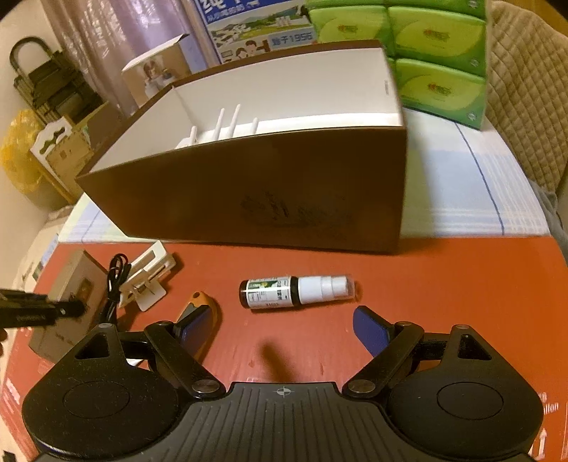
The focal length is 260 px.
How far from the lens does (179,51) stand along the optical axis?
0.362m

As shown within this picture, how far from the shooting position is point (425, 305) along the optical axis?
181 millimetres

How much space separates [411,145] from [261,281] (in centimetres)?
24.7

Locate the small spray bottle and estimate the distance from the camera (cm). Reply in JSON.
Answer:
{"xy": [295, 291], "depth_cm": 19.9}

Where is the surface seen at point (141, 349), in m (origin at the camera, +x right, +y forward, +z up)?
(-0.050, 0.079, -0.037)

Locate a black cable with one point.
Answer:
(114, 284)

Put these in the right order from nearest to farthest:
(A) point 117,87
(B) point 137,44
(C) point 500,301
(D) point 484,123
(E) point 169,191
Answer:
(C) point 500,301 < (E) point 169,191 < (D) point 484,123 < (B) point 137,44 < (A) point 117,87

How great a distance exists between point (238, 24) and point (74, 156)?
41.93 inches

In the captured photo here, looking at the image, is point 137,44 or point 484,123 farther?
point 137,44

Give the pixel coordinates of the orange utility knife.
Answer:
(197,313)

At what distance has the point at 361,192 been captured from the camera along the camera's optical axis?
0.546 feet

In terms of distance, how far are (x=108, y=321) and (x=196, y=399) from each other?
239mm

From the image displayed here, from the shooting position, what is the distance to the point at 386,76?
28.6 centimetres

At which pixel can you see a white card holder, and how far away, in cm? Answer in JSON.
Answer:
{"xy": [146, 281], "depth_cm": 24.8}

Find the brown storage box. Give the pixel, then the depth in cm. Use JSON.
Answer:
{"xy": [249, 188], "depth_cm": 19.0}

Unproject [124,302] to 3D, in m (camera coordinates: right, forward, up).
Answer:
(-0.176, 0.253, -0.063)

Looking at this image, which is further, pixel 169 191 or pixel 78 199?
pixel 78 199

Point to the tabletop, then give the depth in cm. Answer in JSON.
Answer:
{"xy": [444, 302], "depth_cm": 17.7}

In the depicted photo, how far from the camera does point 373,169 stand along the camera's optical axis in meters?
0.148

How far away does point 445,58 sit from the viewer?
22.8 centimetres

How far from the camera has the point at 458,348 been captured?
0.066 m

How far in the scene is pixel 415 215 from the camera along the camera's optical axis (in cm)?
22.9

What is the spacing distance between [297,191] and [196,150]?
76 millimetres
